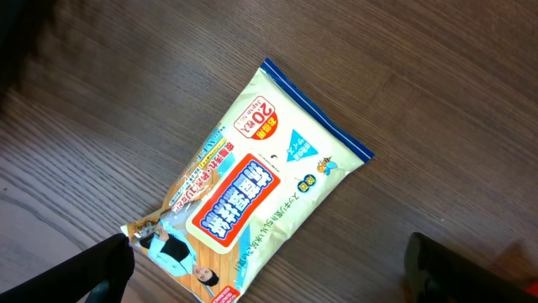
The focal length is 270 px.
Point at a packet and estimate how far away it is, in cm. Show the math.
Position in the image: (275, 156)
Edge pixels: (168, 274), (318, 109)
Size in the image = sqrt((318 - 168)**2 + (274 - 109)**2) = 223 px
True size ~ 20.8 cm
Distance = focal length * true size / size in the image = 270 * 20.8 / 223 = 25.2 cm
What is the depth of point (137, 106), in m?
0.281
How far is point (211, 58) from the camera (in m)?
0.273
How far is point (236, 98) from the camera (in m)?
0.278
